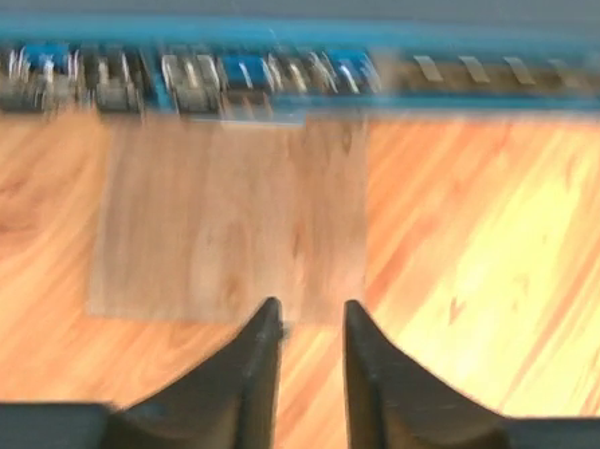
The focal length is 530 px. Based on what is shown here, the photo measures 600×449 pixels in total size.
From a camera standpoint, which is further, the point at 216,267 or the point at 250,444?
the point at 216,267

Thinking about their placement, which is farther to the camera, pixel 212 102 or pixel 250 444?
pixel 212 102

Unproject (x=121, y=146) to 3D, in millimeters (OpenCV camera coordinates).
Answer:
(-153, -66, 455)

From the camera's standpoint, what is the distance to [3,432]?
0.111 ft

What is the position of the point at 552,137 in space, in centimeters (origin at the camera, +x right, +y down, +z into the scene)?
(23.9, -8.3, 49.0)

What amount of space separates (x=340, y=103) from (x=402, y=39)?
0.032 meters

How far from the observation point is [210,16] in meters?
0.138

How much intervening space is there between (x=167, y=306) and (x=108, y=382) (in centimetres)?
7.5

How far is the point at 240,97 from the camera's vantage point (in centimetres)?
15.6

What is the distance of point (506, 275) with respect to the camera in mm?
450

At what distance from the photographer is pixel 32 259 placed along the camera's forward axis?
17.07 inches

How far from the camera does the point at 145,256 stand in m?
0.429

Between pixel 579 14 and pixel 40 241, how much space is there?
420 mm

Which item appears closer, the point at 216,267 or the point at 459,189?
the point at 216,267

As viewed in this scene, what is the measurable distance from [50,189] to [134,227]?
0.084 m

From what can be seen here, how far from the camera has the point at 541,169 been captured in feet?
1.574

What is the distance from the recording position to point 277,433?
404 millimetres

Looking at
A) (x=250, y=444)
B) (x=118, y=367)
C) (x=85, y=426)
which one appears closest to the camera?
(x=85, y=426)

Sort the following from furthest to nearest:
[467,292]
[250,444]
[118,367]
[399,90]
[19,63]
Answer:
[467,292] → [118,367] → [399,90] → [19,63] → [250,444]

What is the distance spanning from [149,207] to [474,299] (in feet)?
0.937

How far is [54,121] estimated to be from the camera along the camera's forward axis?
46.9 cm

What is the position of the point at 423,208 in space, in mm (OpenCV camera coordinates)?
(110, -14, 464)

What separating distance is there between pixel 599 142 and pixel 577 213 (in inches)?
3.08
